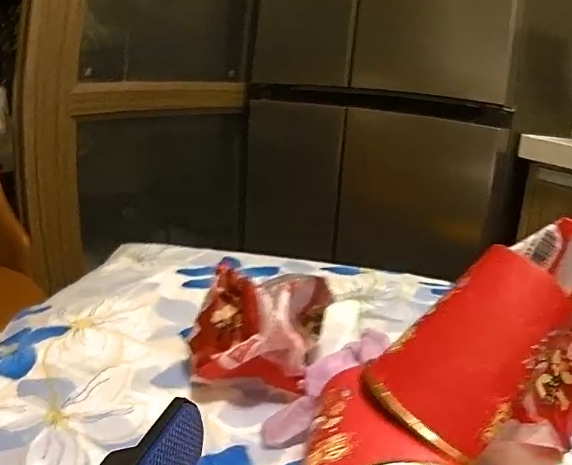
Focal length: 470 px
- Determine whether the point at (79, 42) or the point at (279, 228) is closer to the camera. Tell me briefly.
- Looks like the point at (79, 42).
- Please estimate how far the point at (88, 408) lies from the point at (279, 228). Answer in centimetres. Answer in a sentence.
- I get 100.3 centimetres.
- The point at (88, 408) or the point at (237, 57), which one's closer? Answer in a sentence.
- Pretty sure it's the point at (88, 408).
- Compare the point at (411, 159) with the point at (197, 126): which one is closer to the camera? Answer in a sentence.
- It's the point at (411, 159).
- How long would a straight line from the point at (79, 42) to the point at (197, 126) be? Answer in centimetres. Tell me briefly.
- About 42.9 centimetres.
